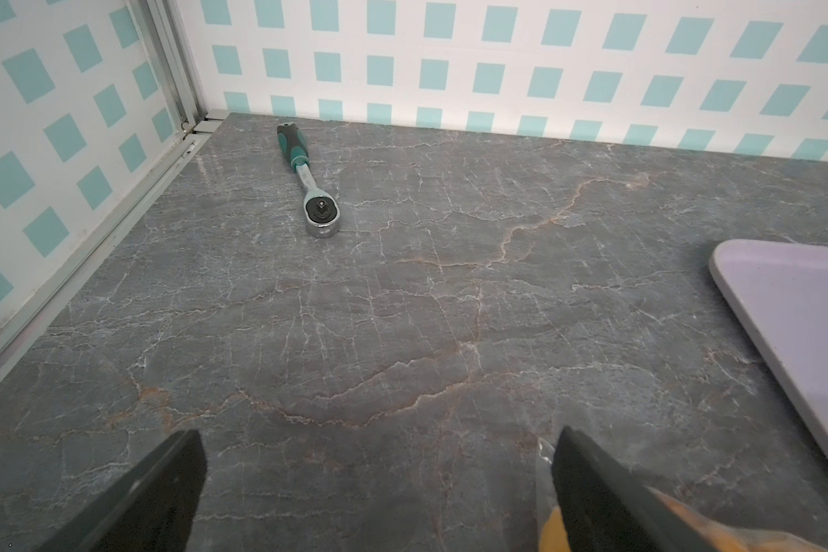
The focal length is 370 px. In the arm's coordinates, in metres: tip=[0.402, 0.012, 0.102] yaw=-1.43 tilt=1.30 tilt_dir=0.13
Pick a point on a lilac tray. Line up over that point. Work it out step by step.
Lilac tray: pixel (812, 299)
Where the gripper would land: (370, 540)
Offset right in the picture ≈ 0.293 m
Offset up in the picture ≈ 0.121 m
Picture right, in the arm's axes = (cos(yaw), sin(yaw)) = (cos(-1.43), sin(-1.43)) = (0.140, -0.990)
Picture up, in the arm's axes = (-sin(yaw), cos(yaw)) = (0.990, 0.140)
Move = offset right * picture right + offset up * picture up = 0.293 * (0.140, -0.990) + 0.121 * (0.990, 0.140) = (0.161, -0.273) m
Target = tip + move = (0.402, 0.012) + (0.161, -0.273) = (0.563, -0.261) m
Length of the move = sqrt(0.161^2 + (-0.273)^2) = 0.317 m
Lined up to begin with (within 0.02 m)? 0.317 >= 0.02, so no
